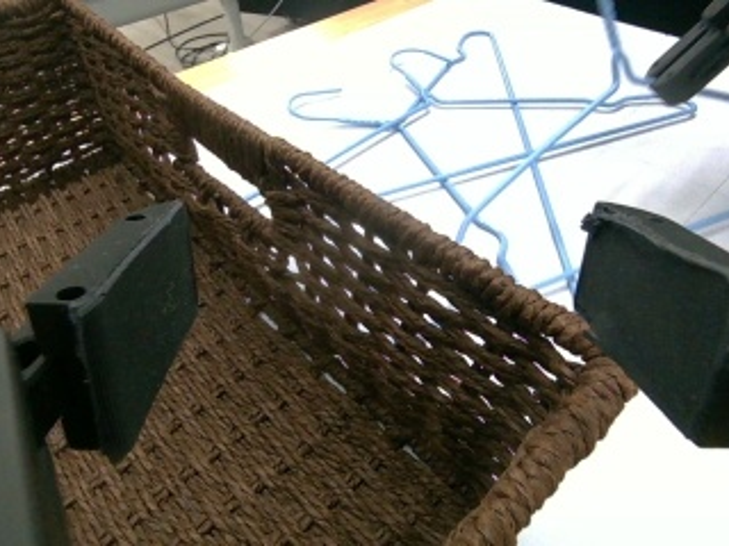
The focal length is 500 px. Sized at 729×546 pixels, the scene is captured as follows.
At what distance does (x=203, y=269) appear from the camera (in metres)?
0.297

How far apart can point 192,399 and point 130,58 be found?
0.592ft

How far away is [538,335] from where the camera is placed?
0.133 meters

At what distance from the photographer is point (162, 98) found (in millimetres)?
245

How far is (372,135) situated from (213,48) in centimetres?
196.4

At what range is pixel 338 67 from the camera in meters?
0.493

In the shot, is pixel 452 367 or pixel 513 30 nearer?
pixel 452 367

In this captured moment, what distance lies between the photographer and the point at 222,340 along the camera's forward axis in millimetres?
262

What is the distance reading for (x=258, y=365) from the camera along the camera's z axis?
252 mm

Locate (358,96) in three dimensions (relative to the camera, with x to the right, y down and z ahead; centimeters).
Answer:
(-0.5, -16.1, 45.1)

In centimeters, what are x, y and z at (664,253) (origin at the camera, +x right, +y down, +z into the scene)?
(4.7, -0.3, 7.7)

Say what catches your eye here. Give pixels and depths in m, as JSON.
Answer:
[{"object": "basket wall", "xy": [363, 217], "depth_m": 0.166}]

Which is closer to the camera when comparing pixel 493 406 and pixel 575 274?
pixel 493 406

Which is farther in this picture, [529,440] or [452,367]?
[452,367]

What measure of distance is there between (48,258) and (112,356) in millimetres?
282

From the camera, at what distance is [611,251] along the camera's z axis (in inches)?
3.54

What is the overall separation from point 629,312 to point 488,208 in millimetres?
263

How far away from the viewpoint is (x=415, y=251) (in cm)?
15.5
